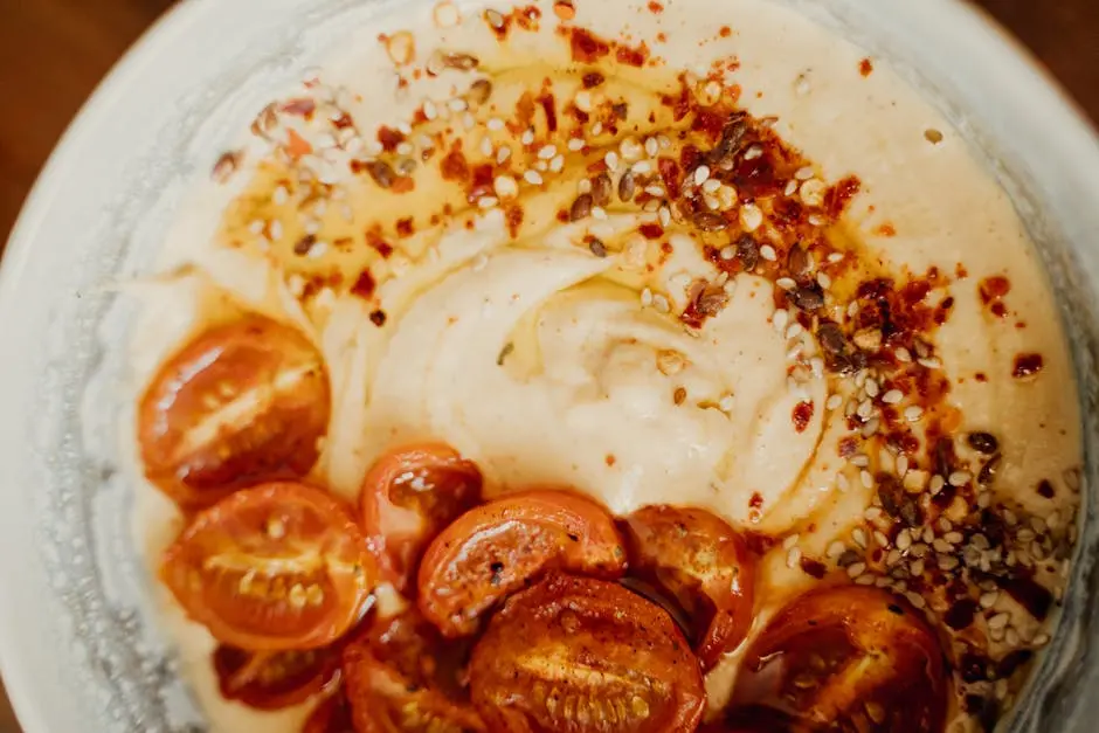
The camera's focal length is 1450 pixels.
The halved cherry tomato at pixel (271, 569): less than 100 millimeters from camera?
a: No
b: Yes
a
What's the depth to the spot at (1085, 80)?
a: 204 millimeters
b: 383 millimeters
a
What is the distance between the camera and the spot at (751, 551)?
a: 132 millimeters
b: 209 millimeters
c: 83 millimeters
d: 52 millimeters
b
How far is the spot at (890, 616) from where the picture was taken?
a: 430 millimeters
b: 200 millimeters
b
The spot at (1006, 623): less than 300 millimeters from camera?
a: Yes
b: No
a
